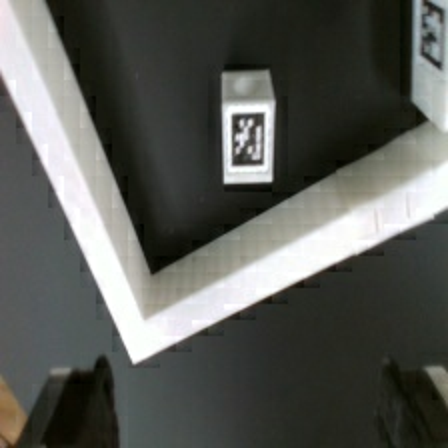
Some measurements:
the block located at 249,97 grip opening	2.9cm
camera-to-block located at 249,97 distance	18.6cm
